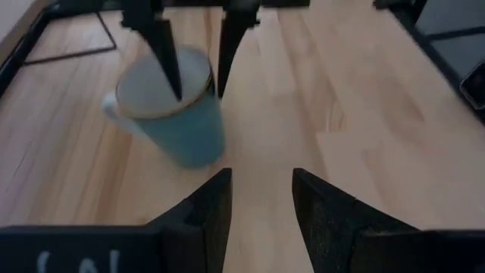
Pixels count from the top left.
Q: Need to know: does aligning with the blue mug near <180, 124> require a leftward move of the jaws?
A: Yes.
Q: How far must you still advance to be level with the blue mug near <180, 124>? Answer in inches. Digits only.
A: 4.6
